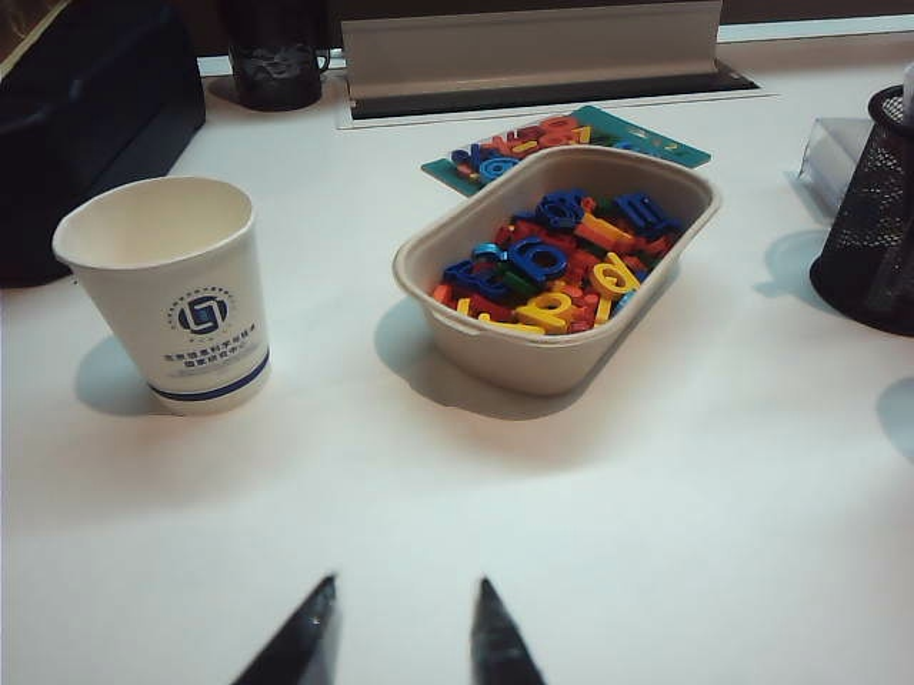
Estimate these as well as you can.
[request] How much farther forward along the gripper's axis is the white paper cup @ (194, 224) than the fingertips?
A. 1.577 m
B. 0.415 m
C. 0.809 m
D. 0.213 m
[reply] D. 0.213 m
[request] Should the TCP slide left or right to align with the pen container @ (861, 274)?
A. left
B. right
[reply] B. right
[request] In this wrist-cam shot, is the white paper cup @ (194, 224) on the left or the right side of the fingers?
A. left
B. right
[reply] A. left
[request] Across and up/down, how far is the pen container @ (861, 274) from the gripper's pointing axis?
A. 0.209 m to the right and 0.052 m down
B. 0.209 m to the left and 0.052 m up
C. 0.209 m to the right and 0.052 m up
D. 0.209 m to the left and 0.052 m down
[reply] A. 0.209 m to the right and 0.052 m down
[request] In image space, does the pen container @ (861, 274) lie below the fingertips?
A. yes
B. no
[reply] B. no
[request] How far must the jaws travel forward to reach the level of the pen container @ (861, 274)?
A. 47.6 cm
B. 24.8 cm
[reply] B. 24.8 cm
